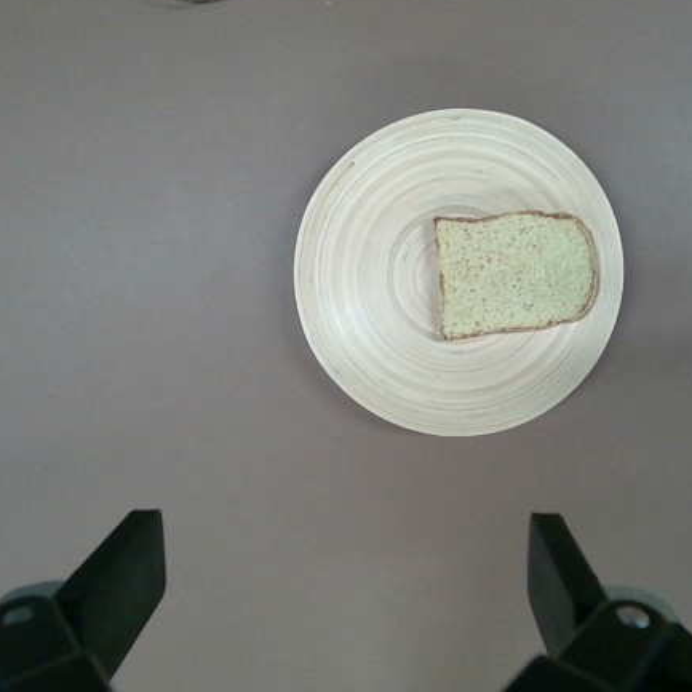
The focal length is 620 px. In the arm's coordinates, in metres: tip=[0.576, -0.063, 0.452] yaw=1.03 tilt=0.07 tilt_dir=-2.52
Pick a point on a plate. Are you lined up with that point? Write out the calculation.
Plate: pixel (368, 293)
Where the gripper would land: (404, 351)
Gap right in the image ≈ -0.034 m
Gap up in the image ≈ 0.057 m
Image right, in the arm's axes = (cos(yaw), sin(yaw)) = (cos(1.03), sin(1.03)) = (0.515, 0.857)
Image up, in the arm's axes = (-sin(yaw), cos(yaw)) = (-0.857, 0.515)
Move = gap right * image right + gap up * image up = -0.034 * (0.515, 0.857) + 0.057 * (-0.857, 0.515) = (-0.066, 0.000) m
Target = tip + move = (0.576, -0.063) + (-0.066, 0.000) = (0.510, -0.063) m
Length of the move = sqrt((-0.066)^2 + 0.000^2) = 0.066 m
Lined up (within 0.02 m)? 0.066 >= 0.02, so no
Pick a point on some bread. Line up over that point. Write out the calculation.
Bread: pixel (517, 269)
Where the gripper would land: (404, 351)
Gap right in the image ≈ 0.106 m
Gap up in the image ≈ 0.076 m
Image right, in the arm's axes = (cos(yaw), sin(yaw)) = (cos(1.03), sin(1.03)) = (0.515, 0.857)
Image up, in the arm's axes = (-sin(yaw), cos(yaw)) = (-0.857, 0.515)
Move = gap right * image right + gap up * image up = 0.106 * (0.515, 0.857) + 0.076 * (-0.857, 0.515) = (-0.011, 0.130) m
Target = tip + move = (0.576, -0.063) + (-0.011, 0.130) = (0.565, 0.067) m
Length of the move = sqrt((-0.011)^2 + 0.130^2) = 0.130 m
Lined up already (within 0.02 m)? 0.130 >= 0.02, so no
